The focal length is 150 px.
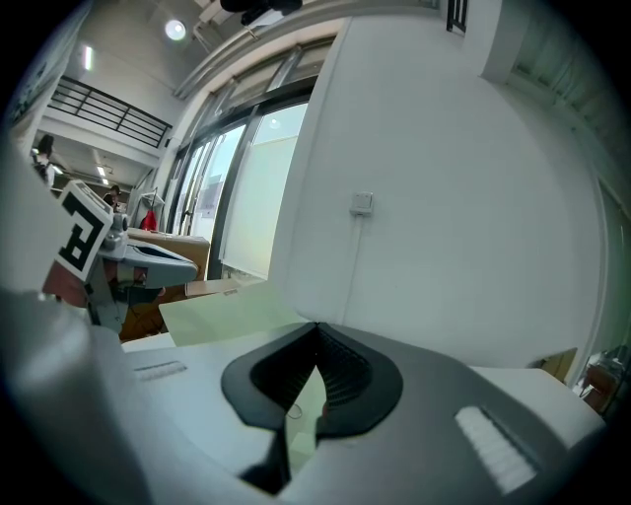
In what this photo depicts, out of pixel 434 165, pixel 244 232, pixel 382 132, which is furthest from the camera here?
pixel 244 232

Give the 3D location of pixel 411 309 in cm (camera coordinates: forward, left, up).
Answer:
(46.4, -33.9, -21.5)

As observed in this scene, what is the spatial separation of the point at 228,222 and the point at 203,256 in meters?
0.769

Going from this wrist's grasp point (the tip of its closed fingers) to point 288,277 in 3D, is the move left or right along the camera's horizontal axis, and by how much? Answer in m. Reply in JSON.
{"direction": "left", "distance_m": 0.123}

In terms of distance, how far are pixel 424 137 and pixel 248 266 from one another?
4.598ft

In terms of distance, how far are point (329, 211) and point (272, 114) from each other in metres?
1.577

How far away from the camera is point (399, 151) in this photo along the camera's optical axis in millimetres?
507

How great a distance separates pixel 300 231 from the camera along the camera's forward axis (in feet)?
2.110

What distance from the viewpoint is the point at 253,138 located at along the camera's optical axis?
1.315 meters

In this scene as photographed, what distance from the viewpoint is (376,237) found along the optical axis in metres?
0.534

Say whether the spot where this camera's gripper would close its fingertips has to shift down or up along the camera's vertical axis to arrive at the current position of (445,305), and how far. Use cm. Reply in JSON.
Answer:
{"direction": "down", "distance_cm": 14.7}

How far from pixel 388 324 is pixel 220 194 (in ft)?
5.529

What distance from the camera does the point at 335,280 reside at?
1.886 ft

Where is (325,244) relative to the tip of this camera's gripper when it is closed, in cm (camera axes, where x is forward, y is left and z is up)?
(49.4, -4.0, 7.6)

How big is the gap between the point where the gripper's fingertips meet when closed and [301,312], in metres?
0.559

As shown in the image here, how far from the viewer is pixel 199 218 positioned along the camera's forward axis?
1497 millimetres

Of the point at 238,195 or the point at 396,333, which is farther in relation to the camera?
the point at 238,195

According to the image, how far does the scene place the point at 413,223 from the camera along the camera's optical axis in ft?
1.595

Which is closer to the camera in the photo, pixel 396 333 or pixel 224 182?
pixel 396 333

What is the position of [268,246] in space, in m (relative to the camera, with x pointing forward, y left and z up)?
(1.104, 0.373, 0.027)

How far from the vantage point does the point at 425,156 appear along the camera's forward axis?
0.467 metres

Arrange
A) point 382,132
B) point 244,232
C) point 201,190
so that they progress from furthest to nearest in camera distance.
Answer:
1. point 201,190
2. point 244,232
3. point 382,132

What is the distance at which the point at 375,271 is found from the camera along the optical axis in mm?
526

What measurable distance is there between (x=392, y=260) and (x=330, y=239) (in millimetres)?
252

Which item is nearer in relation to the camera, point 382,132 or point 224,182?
point 382,132

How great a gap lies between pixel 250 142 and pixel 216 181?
1.924ft

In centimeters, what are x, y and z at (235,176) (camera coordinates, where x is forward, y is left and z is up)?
(128.9, 82.3, 73.6)
